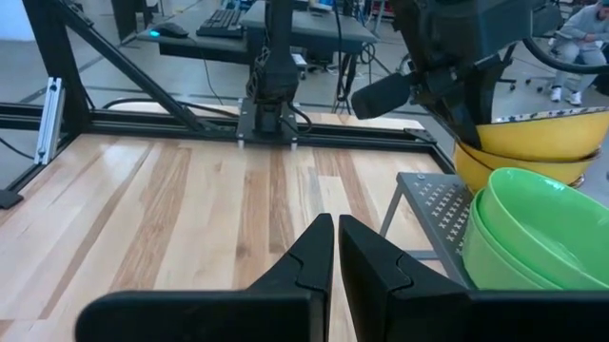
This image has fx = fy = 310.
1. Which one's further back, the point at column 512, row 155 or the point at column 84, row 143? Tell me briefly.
The point at column 84, row 143 is deeper.
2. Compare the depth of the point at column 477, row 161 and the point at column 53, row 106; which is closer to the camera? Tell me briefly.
The point at column 477, row 161, by the look of it.
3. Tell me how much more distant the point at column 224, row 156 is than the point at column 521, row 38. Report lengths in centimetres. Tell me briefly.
That's about 37.4 centimetres.
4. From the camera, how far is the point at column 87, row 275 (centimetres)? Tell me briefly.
34.9 centimetres from the camera.
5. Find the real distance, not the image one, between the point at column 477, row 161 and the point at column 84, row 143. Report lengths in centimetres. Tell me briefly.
My estimate is 63.3 centimetres.
